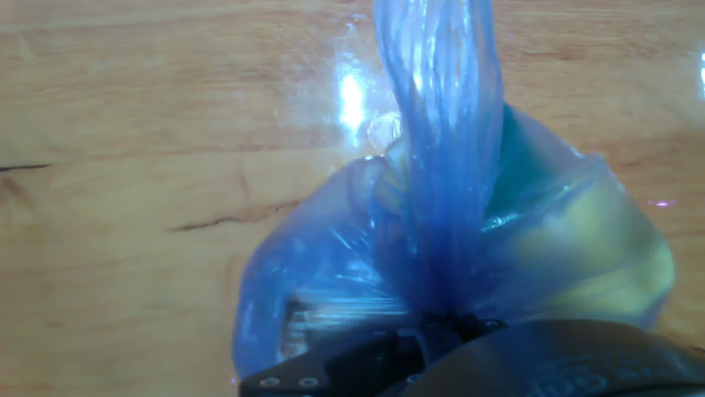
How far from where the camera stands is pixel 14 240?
1.293 feet

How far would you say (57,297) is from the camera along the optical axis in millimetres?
397

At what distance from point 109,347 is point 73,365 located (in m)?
0.034

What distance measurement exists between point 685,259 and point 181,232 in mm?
390

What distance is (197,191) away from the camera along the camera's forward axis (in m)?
0.387

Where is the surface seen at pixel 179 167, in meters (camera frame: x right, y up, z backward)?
(-0.139, 0.026, -0.386)

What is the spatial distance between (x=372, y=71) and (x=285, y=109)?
72mm

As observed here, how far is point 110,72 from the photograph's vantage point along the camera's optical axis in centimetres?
38.1

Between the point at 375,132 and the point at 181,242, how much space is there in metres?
0.173

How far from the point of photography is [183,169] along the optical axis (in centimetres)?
38.6

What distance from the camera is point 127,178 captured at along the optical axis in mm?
387

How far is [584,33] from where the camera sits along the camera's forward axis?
0.371 metres

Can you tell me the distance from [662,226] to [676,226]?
0.011m

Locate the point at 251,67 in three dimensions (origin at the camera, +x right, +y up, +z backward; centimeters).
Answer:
(-8.2, 10.0, -37.8)

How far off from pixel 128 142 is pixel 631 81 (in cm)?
38.4

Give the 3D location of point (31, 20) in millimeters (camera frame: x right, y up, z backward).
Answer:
(-250, 137, -379)

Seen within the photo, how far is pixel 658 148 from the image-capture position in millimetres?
378

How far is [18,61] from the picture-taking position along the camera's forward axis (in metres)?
0.382
